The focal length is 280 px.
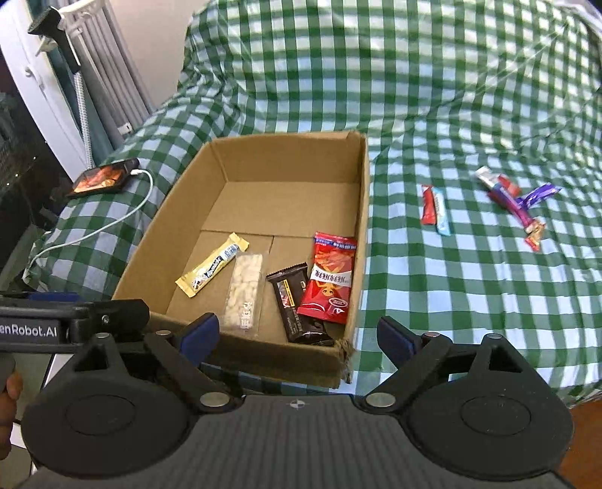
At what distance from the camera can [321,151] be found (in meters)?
0.45

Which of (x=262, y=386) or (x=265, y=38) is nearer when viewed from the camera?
(x=262, y=386)

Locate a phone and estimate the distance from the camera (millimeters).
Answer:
(104,179), 397 millimeters

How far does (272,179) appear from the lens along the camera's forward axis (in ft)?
1.71

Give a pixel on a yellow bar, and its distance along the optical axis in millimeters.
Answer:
(213,269), 397 millimeters

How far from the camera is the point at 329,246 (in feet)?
1.29

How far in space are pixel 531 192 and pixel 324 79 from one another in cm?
54.7

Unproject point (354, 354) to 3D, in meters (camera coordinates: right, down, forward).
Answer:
(0.072, 0.130, 0.333)

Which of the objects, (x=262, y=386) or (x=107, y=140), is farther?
(x=107, y=140)

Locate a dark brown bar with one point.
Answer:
(297, 307)

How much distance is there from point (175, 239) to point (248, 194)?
16.8cm

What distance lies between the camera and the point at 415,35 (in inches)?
18.65

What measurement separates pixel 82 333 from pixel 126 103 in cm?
104.8

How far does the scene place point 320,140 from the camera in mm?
431

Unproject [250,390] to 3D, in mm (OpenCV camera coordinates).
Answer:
(-64, 191, 351)

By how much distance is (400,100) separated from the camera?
1.929 ft

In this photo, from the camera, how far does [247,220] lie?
0.47 metres

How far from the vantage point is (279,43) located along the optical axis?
566mm

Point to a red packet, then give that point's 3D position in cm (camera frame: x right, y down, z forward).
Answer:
(329,278), at (4.1, 3.4, 35.7)

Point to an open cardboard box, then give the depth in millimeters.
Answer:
[363,196], 327 millimeters

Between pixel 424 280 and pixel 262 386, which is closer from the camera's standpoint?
pixel 262 386

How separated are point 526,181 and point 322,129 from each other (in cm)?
50.7
